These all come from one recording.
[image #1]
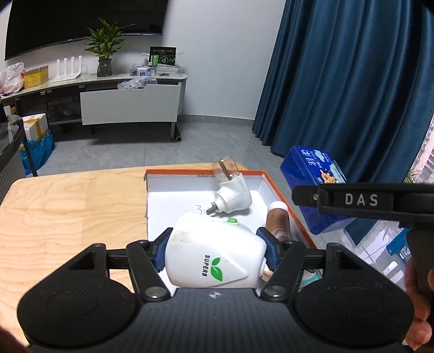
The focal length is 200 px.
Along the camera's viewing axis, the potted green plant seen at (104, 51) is 94.7 cm out.
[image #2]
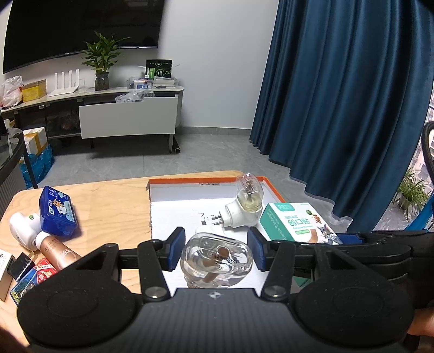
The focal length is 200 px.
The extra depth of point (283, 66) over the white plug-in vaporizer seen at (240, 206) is 94.9 cm.
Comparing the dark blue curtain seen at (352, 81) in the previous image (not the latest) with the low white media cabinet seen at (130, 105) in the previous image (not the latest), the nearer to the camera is the dark blue curtain.
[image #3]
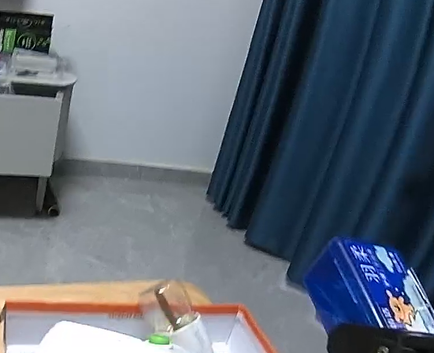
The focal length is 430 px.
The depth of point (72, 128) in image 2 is 110.2 cm.
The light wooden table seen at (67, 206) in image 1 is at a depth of 29.3 cm.
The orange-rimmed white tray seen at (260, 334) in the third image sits 38.9 cm from the camera.
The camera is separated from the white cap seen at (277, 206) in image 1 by 29.8 cm.
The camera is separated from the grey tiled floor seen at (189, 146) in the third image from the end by 137.6 cm.
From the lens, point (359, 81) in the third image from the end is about 76.1 cm away.
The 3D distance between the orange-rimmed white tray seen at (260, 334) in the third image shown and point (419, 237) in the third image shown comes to 89.4 cm.
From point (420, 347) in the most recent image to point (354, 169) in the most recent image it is 122.9 cm.
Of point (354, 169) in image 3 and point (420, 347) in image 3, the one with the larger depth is point (354, 169) in image 3.
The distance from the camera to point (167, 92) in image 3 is 178.2 cm.
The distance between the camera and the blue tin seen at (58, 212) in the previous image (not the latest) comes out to 23.9 cm.
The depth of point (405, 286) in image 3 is 20.7 cm.
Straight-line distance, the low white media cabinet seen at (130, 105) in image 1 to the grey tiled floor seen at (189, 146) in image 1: 50.0 cm.
